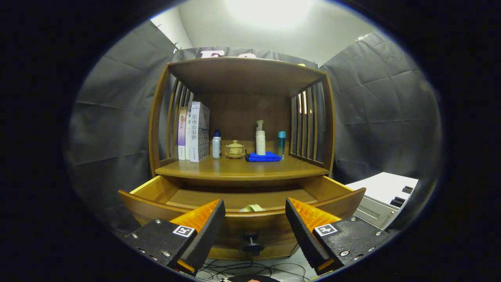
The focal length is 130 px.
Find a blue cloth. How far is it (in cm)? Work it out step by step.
Position in the image: (270, 157)
Endpoints: (247, 156), (280, 156)
Size in pixels = 280 - 247 = 33 px
Real size ~ 13.6 cm
Depth = focal length * real size / size in pixels = 130 * 13.6 / 33 = 53.6 cm
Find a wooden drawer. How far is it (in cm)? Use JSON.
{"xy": [167, 196], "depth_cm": 30.3}
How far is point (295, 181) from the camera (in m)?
0.491
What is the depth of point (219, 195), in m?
0.393
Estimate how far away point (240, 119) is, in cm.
64.9
